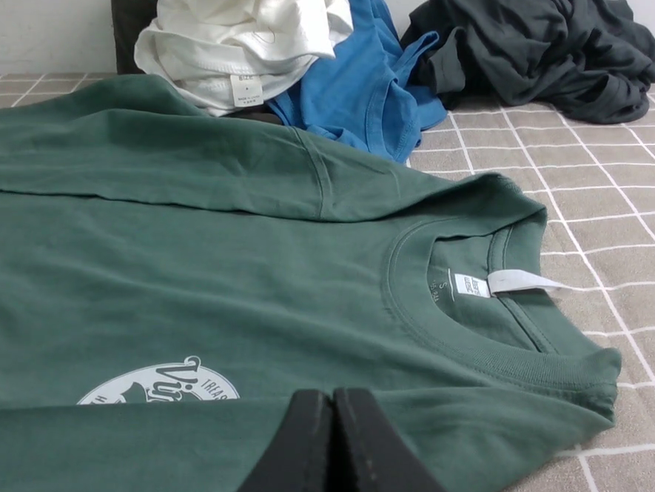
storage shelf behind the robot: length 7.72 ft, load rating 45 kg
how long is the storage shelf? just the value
7.72 ft
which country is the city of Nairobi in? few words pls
Kenya
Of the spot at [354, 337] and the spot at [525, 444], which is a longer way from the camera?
spot at [354, 337]
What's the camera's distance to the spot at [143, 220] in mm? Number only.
461
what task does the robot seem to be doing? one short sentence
It seems to be folding a green T-shirt.
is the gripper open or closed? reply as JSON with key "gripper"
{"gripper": "closed"}
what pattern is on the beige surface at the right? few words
grid of white lines
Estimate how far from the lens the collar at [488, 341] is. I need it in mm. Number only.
348
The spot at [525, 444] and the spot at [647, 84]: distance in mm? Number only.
382
